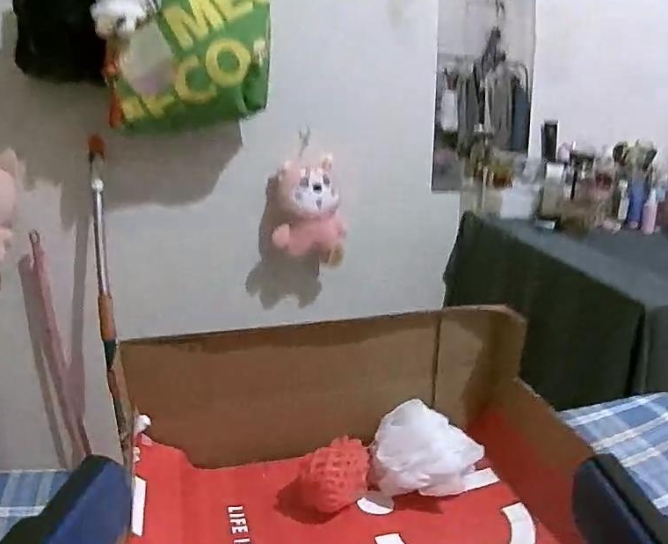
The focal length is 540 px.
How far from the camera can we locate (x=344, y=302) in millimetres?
1420

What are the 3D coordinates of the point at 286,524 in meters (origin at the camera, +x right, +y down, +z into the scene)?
(-0.040, 0.206, 0.408)

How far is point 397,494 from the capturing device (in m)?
0.436

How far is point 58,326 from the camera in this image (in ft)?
4.042

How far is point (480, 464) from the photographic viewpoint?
1.590 ft

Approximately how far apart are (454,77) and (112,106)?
834 mm

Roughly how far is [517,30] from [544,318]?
31.11 inches

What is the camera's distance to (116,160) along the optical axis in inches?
45.58

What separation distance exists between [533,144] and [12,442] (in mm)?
1705

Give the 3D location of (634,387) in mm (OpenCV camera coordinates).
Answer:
(528, 198, 828)

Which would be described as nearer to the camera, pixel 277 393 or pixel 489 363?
pixel 277 393

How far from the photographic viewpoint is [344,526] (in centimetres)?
40.6

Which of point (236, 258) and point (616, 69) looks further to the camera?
point (616, 69)

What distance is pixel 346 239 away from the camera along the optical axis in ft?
4.482

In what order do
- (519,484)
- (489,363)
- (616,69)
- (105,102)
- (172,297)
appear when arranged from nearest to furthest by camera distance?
(519,484)
(489,363)
(105,102)
(172,297)
(616,69)

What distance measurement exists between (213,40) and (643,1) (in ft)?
4.451

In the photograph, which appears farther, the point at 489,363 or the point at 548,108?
the point at 548,108

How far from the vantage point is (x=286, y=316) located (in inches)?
54.65

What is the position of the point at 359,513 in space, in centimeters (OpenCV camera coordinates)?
(2.1, 20.3, 42.2)

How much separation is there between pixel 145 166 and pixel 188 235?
0.642ft

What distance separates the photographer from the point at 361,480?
1.406ft

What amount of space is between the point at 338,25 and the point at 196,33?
0.397m

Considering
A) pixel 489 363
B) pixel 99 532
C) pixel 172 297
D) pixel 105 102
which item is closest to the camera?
pixel 99 532
